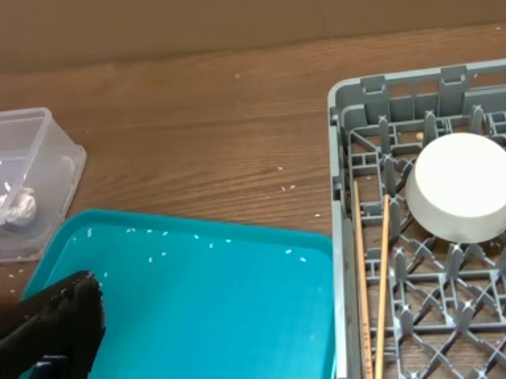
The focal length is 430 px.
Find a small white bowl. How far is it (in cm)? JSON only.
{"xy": [462, 200], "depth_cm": 41.7}
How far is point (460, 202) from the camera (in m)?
0.417
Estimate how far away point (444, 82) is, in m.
0.519
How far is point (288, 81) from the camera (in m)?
0.694
